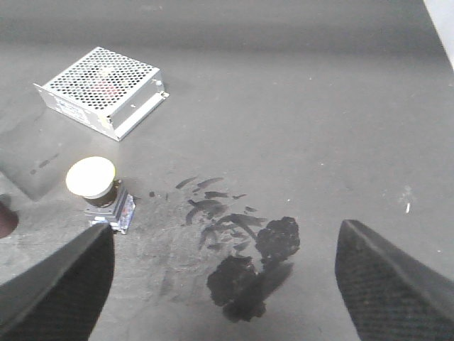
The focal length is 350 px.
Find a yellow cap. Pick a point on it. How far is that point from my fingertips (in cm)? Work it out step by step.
Where the fingertips would meet: at (227, 247), depth ≈ 12.0 cm
Yellow cap: at (90, 177), depth ≈ 29.6 cm
Forward = object depth − fingertip depth = 29.6 − 12.0 = 17.6 cm
Right of the fingertips ≈ -11.4 cm
Down from the fingertips ≈ -1.5 cm
Straight-line distance = √(forward² + right² + down²) = √(17.6² + (-11.4)² + (-1.5)²) = 21.0 cm
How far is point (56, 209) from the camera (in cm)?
36.6
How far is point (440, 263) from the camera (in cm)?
30.7
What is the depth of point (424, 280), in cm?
8.1
